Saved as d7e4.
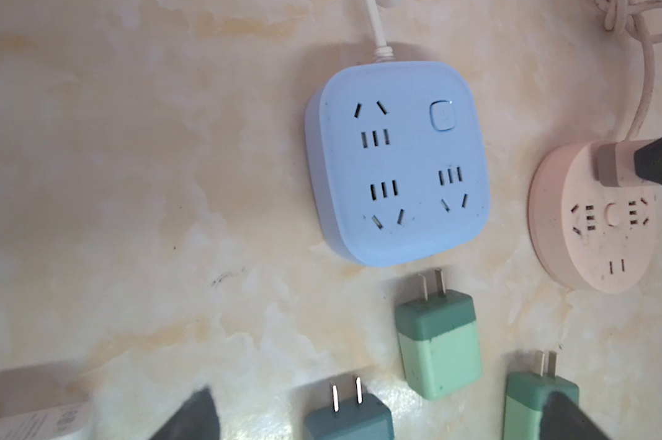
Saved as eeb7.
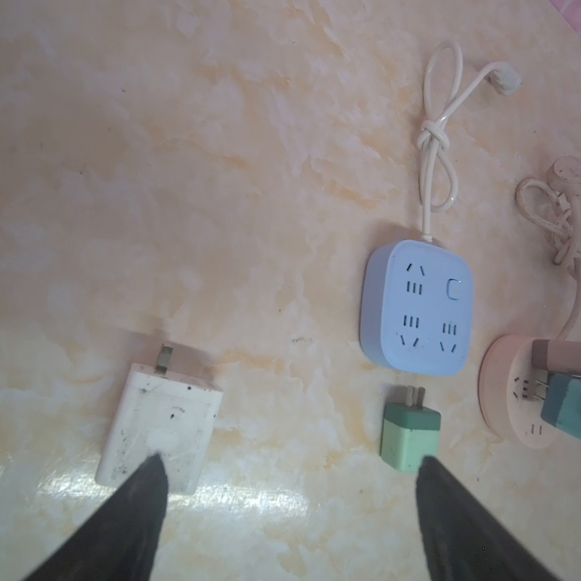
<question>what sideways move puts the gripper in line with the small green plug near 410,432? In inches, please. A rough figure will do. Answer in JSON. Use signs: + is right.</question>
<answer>{"right_in": 4}</answer>
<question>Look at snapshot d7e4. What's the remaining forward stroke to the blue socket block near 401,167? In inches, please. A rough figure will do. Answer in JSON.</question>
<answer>{"answer_in": 5}</answer>
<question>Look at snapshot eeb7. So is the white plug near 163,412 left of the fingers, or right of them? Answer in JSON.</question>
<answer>{"answer": "left"}</answer>
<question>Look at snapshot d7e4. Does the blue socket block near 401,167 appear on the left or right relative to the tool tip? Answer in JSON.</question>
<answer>{"answer": "right"}</answer>
